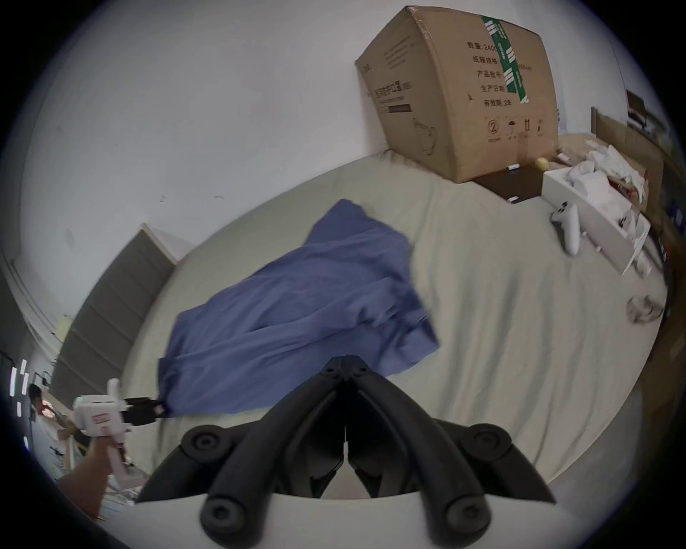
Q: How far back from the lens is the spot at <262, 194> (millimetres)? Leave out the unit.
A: 970
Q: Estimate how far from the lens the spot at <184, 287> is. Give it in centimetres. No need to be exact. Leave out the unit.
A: 69
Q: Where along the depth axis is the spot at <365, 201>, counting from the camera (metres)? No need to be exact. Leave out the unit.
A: 0.54
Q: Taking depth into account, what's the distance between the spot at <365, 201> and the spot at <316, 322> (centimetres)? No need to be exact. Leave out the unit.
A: 39
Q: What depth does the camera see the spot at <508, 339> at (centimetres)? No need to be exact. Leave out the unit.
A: 19
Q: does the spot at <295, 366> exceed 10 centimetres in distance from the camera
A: Yes
